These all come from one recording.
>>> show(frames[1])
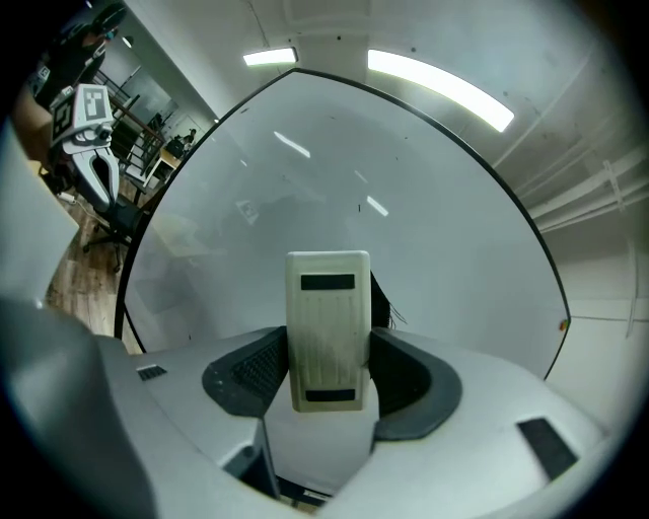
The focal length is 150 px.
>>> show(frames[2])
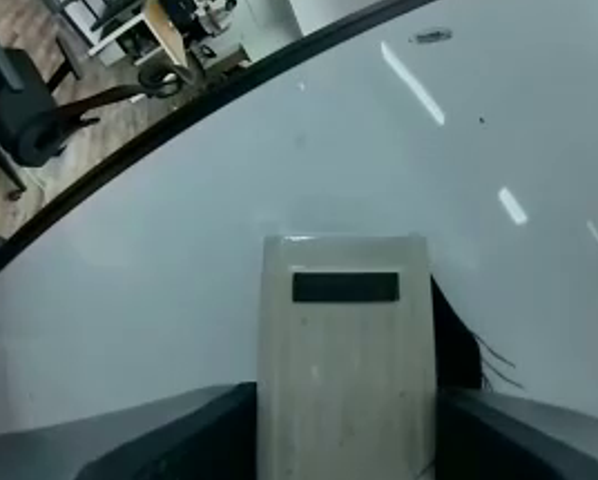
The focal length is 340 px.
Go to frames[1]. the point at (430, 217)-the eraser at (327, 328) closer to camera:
the eraser at (327, 328)
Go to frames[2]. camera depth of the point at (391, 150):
15.7 centimetres
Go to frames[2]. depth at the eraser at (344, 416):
9.0 centimetres
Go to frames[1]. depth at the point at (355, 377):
8.2 centimetres
